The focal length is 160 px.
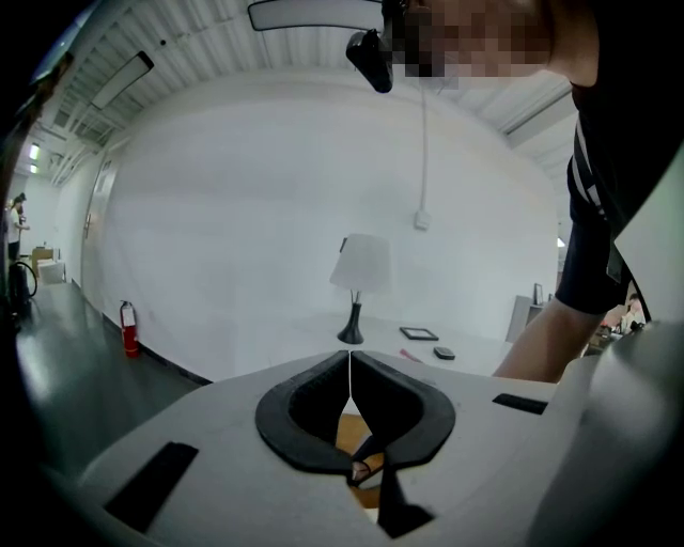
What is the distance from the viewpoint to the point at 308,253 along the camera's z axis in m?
0.810

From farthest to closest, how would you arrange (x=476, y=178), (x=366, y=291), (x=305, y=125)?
(x=476, y=178), (x=305, y=125), (x=366, y=291)

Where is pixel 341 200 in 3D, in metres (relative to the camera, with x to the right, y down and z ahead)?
(-0.024, -0.378, 0.812)

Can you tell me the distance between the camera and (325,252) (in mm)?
817

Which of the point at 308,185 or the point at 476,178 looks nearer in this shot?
the point at 308,185

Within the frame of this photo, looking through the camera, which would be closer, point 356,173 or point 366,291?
point 366,291

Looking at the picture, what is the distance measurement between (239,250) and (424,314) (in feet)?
3.610

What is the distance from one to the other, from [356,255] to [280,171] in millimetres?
710

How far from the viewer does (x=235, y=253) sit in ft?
2.554

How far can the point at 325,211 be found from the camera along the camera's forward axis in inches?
31.80

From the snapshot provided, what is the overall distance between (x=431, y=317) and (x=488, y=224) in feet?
2.558

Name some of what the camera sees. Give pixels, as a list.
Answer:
- red fire extinguisher (128, 328)

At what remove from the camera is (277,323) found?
0.811 m

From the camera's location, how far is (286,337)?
1.588 feet

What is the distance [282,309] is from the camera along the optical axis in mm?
811

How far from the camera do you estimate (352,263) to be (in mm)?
477

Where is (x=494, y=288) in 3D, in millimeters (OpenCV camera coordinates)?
(1060, 124, 916)

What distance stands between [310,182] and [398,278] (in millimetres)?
704
